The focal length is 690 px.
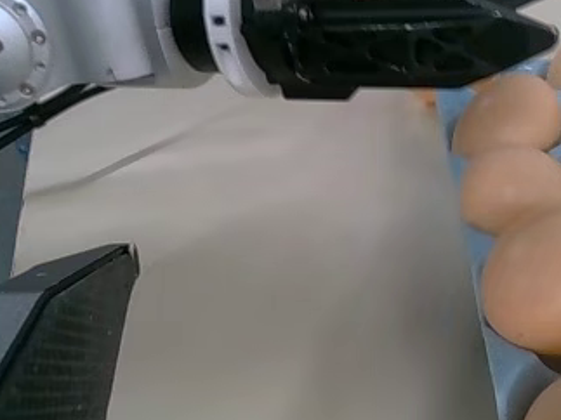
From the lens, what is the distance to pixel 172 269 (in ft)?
0.944

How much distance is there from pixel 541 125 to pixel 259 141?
6.07 inches

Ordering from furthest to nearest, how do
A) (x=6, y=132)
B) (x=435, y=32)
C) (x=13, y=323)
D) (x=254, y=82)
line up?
1. (x=6, y=132)
2. (x=254, y=82)
3. (x=435, y=32)
4. (x=13, y=323)

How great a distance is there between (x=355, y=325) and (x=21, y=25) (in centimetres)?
16.9

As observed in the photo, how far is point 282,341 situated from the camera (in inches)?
9.64

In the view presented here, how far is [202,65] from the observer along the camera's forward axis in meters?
0.279

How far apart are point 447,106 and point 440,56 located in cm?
10.5

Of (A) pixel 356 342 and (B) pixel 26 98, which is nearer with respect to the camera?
(A) pixel 356 342

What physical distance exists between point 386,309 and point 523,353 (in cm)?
7.3

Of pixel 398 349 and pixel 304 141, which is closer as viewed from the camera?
pixel 398 349

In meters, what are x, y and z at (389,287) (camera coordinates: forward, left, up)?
(0.258, -0.042, -0.029)

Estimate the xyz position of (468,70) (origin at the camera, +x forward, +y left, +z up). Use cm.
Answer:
(21.3, -5.9, 4.4)

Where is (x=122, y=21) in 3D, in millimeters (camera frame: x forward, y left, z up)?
(270, 61, 73)

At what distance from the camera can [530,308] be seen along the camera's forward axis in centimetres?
18.2

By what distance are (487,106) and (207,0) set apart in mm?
117

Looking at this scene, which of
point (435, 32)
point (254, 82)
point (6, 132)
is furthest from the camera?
point (6, 132)

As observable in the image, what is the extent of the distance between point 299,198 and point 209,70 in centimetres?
7.3

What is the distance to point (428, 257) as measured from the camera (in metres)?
0.268

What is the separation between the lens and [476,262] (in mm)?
215

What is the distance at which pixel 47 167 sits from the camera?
0.382 metres

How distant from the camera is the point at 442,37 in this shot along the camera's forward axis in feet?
0.675

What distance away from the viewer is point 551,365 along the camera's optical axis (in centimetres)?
18.4
